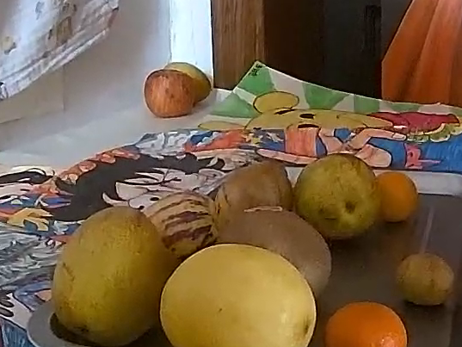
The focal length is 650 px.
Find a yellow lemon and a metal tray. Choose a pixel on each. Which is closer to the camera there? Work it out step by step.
Yellow lemon: pixel (237, 311), depth ~ 23.6 cm
Metal tray: pixel (458, 223), depth ~ 39.9 cm
Depths: 23.6 < 39.9
Answer: yellow lemon
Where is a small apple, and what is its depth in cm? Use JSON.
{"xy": [170, 94], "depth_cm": 75.4}
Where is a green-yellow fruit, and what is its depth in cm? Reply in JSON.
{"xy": [110, 276], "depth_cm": 26.7}
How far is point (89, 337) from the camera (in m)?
0.27
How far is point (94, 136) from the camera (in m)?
0.69
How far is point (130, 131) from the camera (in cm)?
71.0
